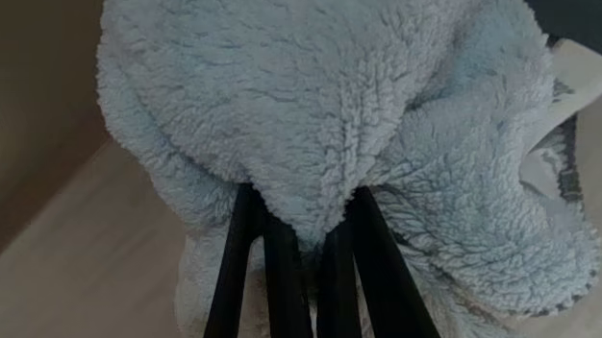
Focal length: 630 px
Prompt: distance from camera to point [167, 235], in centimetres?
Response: ~24.4 cm

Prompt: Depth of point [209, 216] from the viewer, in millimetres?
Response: ~127 mm

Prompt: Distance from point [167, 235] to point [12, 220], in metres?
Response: ~0.065 m

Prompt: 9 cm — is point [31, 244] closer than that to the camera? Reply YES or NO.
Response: NO

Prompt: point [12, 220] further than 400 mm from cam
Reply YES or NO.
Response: NO

